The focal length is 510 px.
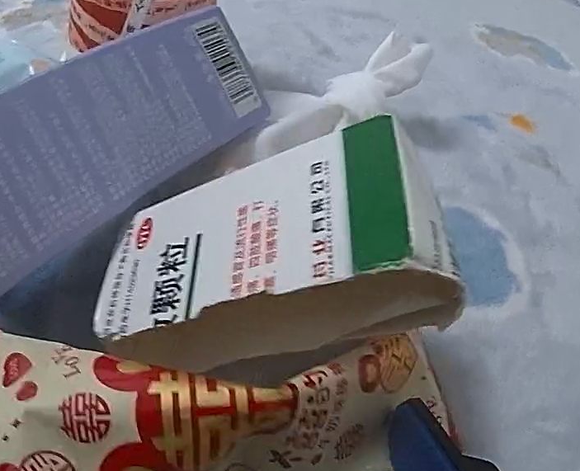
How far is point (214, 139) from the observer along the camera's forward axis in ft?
0.508

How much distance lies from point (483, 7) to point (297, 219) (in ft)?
1.130

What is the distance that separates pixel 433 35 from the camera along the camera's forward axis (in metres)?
0.294

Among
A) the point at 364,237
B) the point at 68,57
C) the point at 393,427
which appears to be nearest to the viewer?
the point at 364,237

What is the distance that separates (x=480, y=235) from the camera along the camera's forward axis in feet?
0.609

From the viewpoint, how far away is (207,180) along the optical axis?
15.5 cm

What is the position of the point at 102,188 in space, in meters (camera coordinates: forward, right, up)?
(0.125, -0.048, 0.013)

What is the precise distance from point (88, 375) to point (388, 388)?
0.219 feet

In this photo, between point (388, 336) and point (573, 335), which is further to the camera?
point (573, 335)

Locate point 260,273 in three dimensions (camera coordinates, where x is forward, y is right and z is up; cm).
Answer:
(9.8, -0.6, -0.7)

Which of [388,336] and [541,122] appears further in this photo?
[541,122]

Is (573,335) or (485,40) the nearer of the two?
(573,335)

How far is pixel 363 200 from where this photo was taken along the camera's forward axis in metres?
0.094

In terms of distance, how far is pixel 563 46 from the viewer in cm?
33.8

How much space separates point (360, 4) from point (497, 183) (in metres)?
0.165

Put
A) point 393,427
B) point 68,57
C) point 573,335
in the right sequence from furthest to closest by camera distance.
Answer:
point 68,57, point 573,335, point 393,427

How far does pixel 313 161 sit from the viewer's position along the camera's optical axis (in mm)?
106

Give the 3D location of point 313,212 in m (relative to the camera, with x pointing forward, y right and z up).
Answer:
(0.099, 0.005, 0.004)

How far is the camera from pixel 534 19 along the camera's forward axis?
14.27 inches

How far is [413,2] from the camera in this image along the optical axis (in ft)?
1.067

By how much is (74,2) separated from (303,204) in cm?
14.6

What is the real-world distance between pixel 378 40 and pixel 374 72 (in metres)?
0.086

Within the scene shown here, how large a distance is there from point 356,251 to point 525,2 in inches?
16.58
